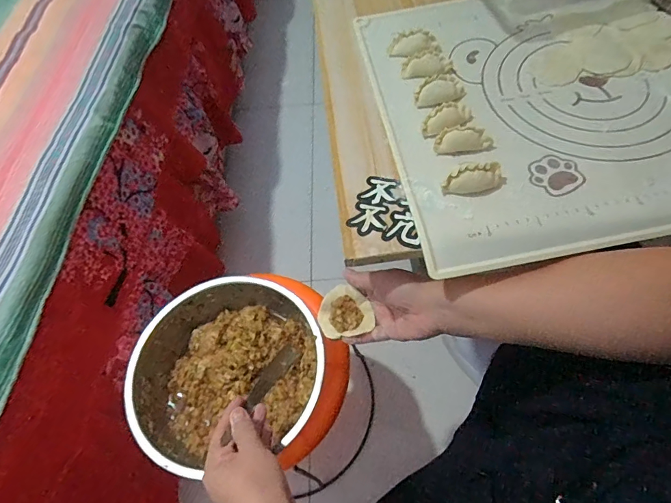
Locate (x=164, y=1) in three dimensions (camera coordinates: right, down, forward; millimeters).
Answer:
(-330, -483, 797)

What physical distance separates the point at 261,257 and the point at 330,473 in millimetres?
554

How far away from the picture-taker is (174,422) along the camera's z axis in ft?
1.71

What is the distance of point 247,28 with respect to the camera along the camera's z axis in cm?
121.5

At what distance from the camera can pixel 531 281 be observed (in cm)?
36.1

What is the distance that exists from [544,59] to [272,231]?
76.9cm

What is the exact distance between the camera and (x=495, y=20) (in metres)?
0.54

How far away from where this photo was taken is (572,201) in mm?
377

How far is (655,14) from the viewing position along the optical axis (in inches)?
19.45

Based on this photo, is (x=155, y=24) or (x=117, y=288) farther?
(x=155, y=24)

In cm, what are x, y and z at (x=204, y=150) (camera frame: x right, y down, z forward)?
(-29.8, -23.2, 94.5)

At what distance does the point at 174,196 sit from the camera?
796mm

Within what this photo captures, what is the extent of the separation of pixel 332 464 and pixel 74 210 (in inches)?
24.34

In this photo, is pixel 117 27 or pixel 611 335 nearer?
pixel 611 335

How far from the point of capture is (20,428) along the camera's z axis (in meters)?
0.47

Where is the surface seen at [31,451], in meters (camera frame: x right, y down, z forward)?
(-0.343, 0.226, 0.476)

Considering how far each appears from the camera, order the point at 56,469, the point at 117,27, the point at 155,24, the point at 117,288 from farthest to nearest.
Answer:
1. the point at 155,24
2. the point at 117,27
3. the point at 117,288
4. the point at 56,469

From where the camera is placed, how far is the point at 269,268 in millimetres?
1111

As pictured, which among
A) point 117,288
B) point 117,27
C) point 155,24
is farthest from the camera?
point 155,24

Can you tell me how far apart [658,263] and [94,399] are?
651mm

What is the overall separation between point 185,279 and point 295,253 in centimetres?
38.6

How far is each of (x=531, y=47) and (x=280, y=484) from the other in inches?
21.65
